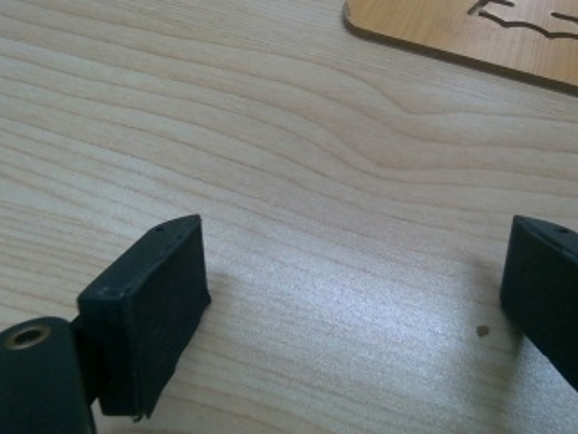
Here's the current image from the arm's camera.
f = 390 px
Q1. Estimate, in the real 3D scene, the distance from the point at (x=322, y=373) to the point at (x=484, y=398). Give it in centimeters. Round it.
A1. 4 cm.

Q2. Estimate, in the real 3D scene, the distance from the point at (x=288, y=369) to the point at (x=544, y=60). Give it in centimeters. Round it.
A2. 14 cm.

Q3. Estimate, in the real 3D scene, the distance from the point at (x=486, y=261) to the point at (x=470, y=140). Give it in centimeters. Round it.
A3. 4 cm.

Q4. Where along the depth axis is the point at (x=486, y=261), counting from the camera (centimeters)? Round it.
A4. 11 cm.

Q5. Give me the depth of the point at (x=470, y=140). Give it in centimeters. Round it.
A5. 13 cm.

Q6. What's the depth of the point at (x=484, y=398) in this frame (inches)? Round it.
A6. 3 in.

